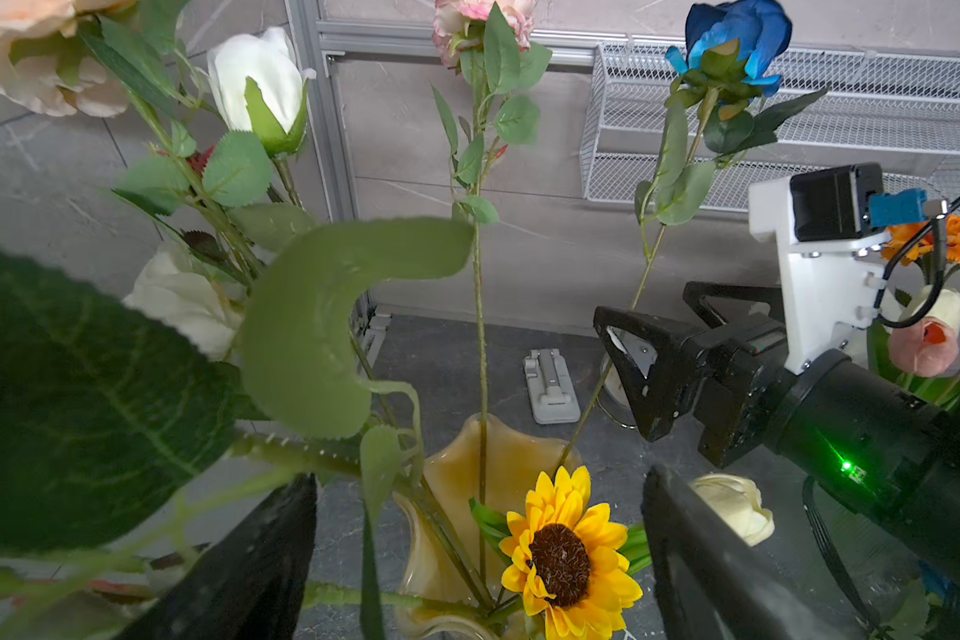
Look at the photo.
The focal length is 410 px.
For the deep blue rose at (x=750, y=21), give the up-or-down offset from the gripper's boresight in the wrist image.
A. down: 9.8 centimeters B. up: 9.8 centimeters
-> B
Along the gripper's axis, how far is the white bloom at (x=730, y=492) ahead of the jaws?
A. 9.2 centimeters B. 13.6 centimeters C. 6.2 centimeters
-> C
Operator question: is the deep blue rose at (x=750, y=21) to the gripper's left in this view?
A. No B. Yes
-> A
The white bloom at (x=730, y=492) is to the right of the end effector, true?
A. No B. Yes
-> B
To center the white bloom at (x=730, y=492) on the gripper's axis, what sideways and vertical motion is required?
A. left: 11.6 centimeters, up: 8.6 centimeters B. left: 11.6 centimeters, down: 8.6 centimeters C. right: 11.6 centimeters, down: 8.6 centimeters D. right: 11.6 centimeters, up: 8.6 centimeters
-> C
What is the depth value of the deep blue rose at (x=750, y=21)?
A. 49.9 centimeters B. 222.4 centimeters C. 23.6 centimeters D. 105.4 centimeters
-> C
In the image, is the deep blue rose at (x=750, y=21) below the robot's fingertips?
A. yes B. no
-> B
